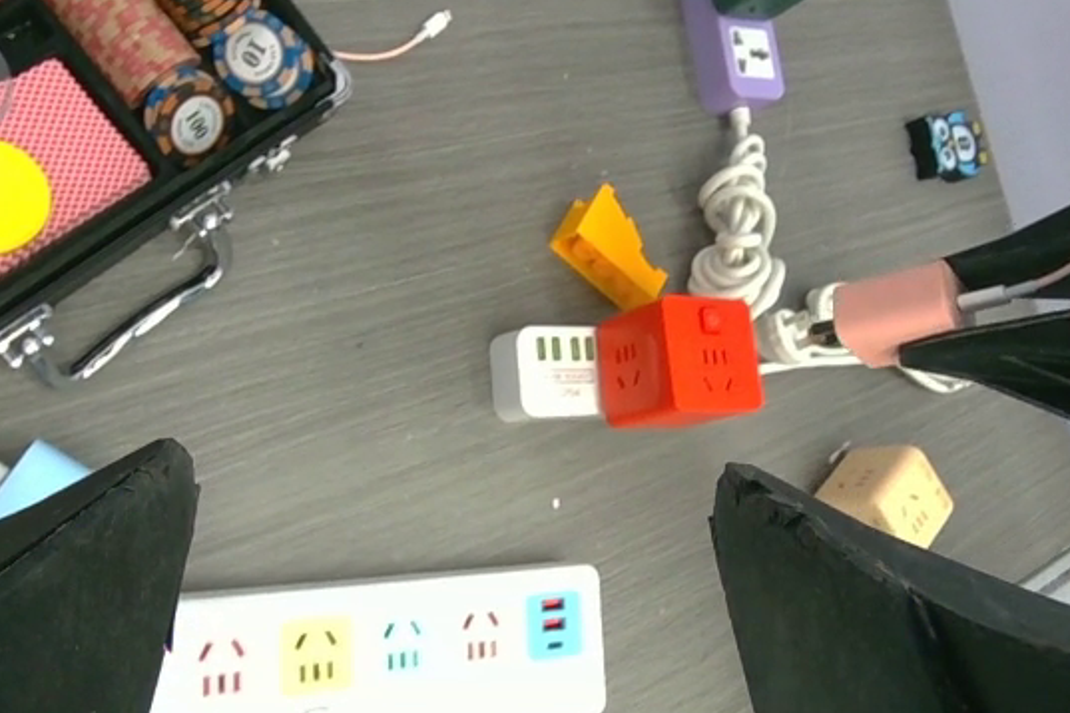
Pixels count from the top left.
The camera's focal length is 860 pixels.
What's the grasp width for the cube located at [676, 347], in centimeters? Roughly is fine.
About 8 cm.

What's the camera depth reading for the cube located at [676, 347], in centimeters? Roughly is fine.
About 42 cm.

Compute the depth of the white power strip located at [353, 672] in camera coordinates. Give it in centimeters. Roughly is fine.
About 39 cm.

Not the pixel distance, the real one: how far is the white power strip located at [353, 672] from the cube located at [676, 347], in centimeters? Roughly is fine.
About 22 cm.

